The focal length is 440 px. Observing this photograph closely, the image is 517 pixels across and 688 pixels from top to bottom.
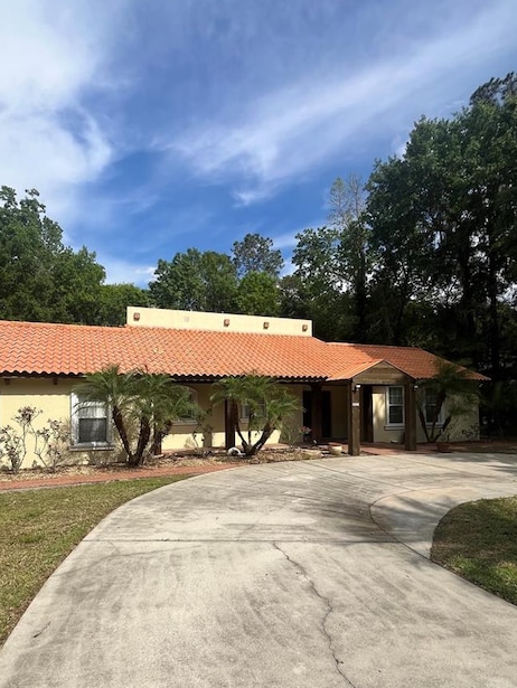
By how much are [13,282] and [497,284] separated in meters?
31.9

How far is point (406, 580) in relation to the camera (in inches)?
180

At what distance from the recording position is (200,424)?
14.5m

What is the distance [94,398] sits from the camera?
11.8 meters

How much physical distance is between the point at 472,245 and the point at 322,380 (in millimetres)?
16694

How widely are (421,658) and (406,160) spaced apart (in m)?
29.4

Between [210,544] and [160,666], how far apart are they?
2.59 metres

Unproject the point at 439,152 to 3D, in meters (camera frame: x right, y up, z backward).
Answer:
(10.21, 10.73, -27.84)

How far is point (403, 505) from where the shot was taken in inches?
308

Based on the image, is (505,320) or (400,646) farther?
(505,320)

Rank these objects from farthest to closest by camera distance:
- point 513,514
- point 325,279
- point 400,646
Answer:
point 325,279 > point 513,514 > point 400,646

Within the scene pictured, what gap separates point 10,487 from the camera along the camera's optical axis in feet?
30.3

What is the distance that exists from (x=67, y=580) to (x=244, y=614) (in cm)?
199

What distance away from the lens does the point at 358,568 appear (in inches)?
188

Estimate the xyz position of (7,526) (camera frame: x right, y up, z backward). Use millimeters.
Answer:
(-3809, -2771, -6134)

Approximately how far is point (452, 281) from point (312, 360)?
49.7 feet

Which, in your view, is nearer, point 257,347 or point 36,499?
point 36,499

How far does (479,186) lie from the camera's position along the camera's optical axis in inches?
1036

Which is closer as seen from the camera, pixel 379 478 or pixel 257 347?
pixel 379 478

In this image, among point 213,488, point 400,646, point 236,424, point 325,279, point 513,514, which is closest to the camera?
point 400,646

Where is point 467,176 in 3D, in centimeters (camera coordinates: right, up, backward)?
(1123, 891, -2645)

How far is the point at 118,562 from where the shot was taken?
15.7 ft

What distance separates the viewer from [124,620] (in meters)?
3.50
